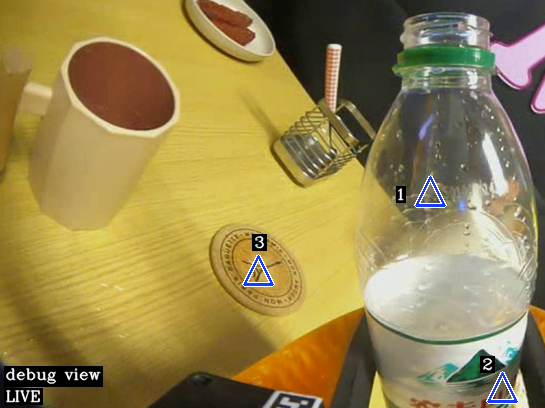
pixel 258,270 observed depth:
295mm
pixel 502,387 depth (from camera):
94mm
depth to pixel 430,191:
89mm
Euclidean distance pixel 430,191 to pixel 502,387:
87mm
